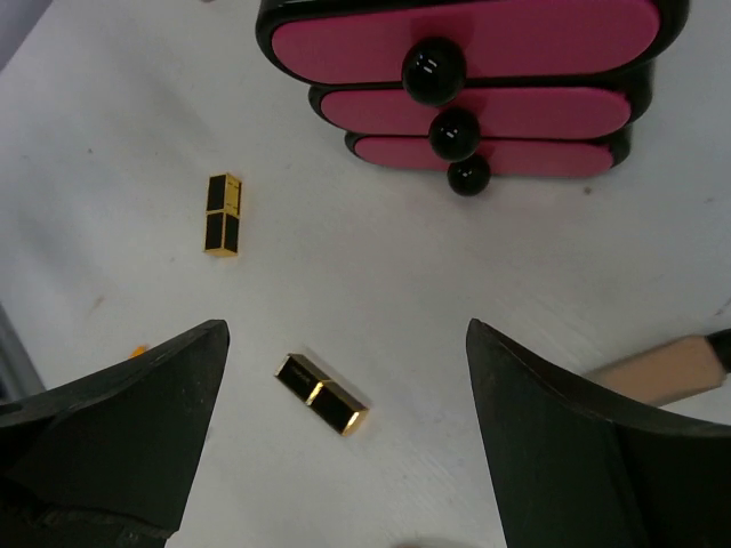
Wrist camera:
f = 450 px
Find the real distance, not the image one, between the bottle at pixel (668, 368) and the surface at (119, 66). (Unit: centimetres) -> It comes to 62.8cm.
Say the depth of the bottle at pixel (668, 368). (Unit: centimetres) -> Depth: 25.5cm.
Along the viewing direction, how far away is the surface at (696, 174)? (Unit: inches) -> 11.6in or so.
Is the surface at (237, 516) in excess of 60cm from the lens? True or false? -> False
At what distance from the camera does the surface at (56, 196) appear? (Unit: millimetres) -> I'd say 529mm.
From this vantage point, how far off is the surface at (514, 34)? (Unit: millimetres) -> Close to 192mm.
